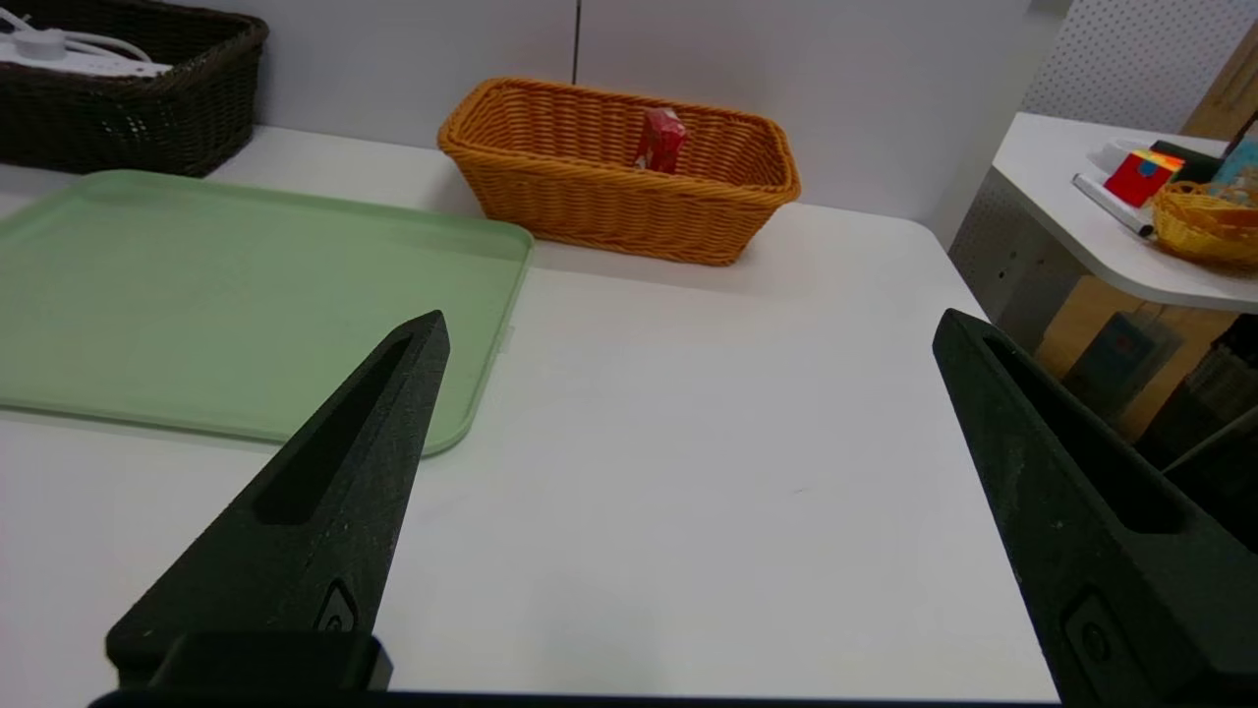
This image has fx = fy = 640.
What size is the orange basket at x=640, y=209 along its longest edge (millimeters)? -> 272
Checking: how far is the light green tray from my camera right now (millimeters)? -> 429
